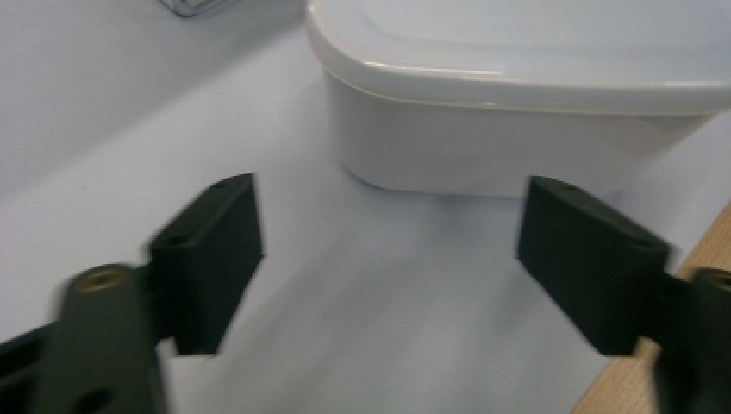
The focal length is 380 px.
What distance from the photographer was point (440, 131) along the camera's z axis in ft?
0.356

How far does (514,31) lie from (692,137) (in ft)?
0.407

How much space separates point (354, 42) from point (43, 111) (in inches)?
6.12

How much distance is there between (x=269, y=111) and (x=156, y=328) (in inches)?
4.58

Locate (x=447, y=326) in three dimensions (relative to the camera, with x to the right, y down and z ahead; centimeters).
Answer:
(2.7, 3.9, 12.1)

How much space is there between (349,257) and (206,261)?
65 millimetres

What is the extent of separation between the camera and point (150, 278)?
70mm

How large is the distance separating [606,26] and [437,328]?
0.098 m

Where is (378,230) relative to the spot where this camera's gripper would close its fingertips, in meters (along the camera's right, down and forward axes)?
(0.000, 0.013, 0.030)

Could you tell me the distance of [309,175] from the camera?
0.148 metres

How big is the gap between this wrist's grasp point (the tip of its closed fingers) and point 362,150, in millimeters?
23

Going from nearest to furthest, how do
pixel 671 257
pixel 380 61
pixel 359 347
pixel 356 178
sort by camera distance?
pixel 671 257 → pixel 380 61 → pixel 359 347 → pixel 356 178

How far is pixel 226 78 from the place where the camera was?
17.3 centimetres

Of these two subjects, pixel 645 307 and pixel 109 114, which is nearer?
pixel 645 307

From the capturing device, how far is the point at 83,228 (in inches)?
5.38

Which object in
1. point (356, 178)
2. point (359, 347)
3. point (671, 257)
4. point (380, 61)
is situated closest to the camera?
point (671, 257)

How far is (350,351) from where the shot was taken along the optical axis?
118mm

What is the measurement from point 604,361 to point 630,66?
0.088 meters

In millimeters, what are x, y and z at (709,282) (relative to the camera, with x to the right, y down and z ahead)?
(59, 13, 63)

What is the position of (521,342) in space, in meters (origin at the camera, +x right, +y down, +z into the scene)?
(0.050, 0.043, 0.120)

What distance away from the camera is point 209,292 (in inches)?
2.89

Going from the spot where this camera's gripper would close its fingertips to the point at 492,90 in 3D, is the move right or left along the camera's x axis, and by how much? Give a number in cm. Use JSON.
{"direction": "right", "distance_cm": 2.6}

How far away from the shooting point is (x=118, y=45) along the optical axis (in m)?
0.183

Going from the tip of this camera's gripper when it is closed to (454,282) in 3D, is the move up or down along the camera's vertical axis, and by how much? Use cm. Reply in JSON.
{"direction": "down", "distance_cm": 3.0}

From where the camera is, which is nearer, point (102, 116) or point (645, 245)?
point (645, 245)

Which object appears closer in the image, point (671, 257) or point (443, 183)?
point (671, 257)

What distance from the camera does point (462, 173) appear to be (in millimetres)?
128
